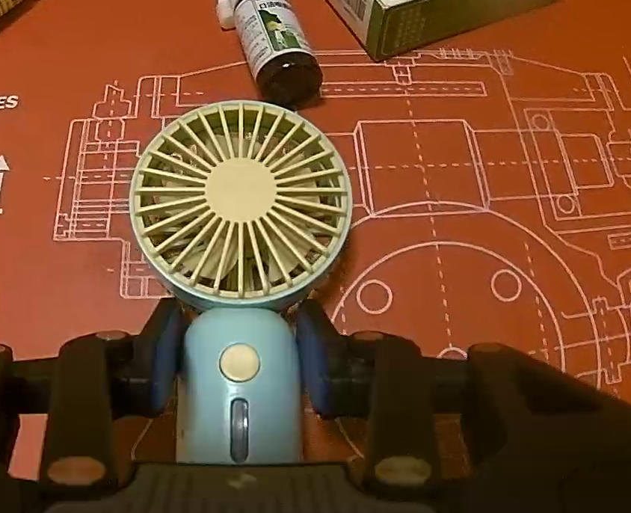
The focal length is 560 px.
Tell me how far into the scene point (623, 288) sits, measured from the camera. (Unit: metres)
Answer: 0.19 m
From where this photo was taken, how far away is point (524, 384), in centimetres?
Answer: 9 cm
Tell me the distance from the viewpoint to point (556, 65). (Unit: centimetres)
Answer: 23 cm
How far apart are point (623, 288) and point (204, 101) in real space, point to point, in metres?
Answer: 0.18 m
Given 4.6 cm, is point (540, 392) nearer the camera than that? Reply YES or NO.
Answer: NO
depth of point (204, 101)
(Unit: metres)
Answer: 0.20 m
